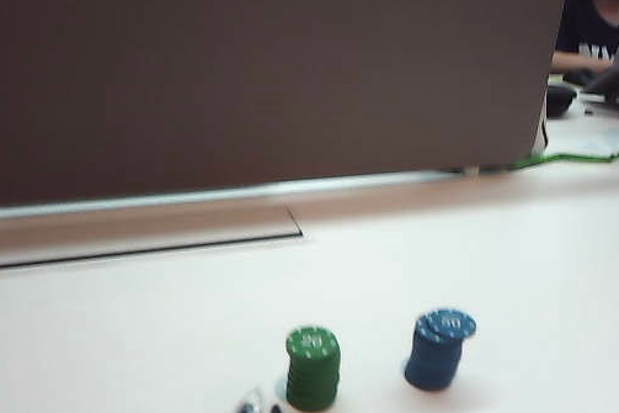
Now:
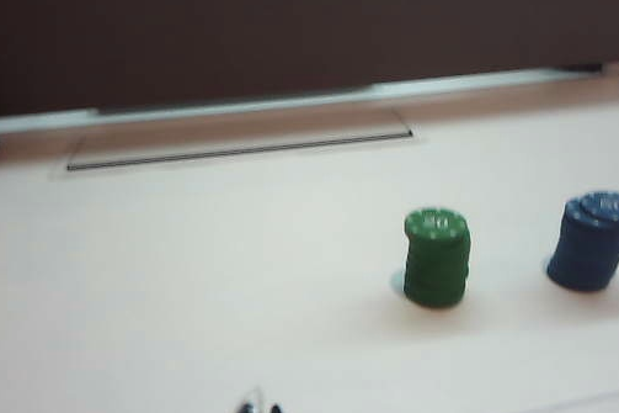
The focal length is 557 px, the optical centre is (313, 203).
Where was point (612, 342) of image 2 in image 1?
out of view
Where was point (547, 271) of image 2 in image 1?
[404, 373]
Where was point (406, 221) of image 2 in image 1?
[288, 340]
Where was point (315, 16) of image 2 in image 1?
[216, 124]
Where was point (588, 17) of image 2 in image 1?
[449, 131]
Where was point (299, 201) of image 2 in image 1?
[197, 305]
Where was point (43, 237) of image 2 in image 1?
out of view
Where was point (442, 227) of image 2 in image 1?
[316, 346]
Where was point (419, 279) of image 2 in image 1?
[298, 388]
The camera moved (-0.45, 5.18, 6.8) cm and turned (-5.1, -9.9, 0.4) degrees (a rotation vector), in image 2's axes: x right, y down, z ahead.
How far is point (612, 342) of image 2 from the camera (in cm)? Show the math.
Same point in image 1: out of view, so can't triangulate
Depth by eye ≈ 32.2 cm
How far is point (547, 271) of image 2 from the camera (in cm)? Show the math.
Same point in image 1: (404, 373)
Lens distortion: small
Without the rotation = (404, 373) rotated by (5.1, 9.9, -0.4) degrees = (504, 325)
Shift in y = 325 − 271 = 54 px
Pixels from centre = 325 − 203 = 122 px
Depth = (focal length × move down − pixels from centre × move ahead) / shift = (557 × 5.18 − 122 × 6.8) / 54 = (2885.26 − 829.6) / 54 = 2055.66 / 54 = 38.1 cm
